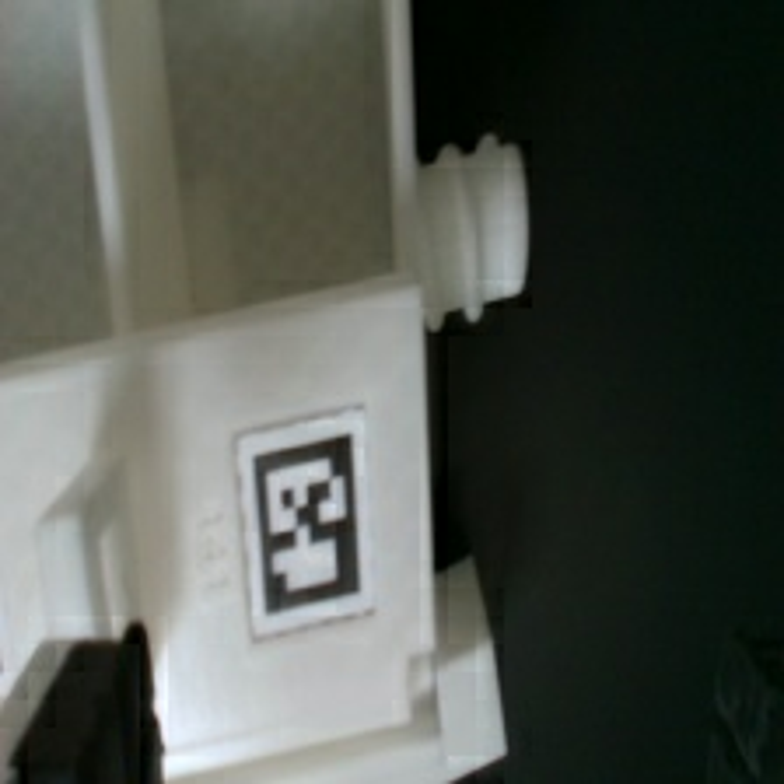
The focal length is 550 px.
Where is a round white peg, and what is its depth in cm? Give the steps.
Pixel: (481, 218)
Edge pixels: (418, 232), (526, 232)
Size in the image = 526 - 418 = 108 px
Actual size ≈ 2.5 cm
Distance = focal length × actual size / size in the image = 550 × 2.5 / 108 = 12.7 cm
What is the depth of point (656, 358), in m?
0.17
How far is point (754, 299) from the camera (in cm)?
17.2
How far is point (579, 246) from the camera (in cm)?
16.5
